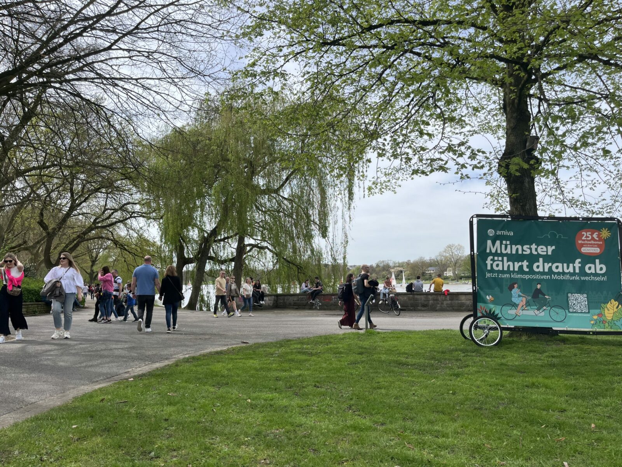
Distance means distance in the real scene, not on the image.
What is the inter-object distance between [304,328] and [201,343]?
435cm

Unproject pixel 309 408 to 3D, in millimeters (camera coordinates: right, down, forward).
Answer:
(-18, 1781, 5531)

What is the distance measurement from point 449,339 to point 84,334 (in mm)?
8303

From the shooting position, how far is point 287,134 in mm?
14070

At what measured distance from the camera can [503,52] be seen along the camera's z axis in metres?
10.9

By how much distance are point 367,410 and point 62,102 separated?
26.1 ft

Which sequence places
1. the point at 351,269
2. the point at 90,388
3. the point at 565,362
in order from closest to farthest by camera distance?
the point at 90,388 → the point at 565,362 → the point at 351,269

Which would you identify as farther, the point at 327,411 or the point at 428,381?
the point at 428,381

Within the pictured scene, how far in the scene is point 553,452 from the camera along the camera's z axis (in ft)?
14.2

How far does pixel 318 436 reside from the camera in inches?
183

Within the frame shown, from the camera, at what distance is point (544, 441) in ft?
14.9

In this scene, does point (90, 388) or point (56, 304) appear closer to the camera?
point (90, 388)

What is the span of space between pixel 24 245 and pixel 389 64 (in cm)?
2601

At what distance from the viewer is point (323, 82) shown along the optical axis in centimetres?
1277

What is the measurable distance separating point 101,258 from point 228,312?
1494 inches

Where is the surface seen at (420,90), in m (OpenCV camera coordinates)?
(2.14, -2.78, 10.58)

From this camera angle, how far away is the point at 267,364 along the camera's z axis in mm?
8070

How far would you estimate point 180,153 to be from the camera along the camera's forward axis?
11883 millimetres

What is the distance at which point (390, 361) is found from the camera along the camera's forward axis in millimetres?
8281

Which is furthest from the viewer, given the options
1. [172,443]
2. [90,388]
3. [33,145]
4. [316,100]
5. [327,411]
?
[316,100]

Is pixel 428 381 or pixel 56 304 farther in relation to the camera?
pixel 56 304

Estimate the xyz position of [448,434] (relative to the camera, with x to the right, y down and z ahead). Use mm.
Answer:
(1187, 1740, 4703)

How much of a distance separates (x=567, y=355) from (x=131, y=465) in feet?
24.1
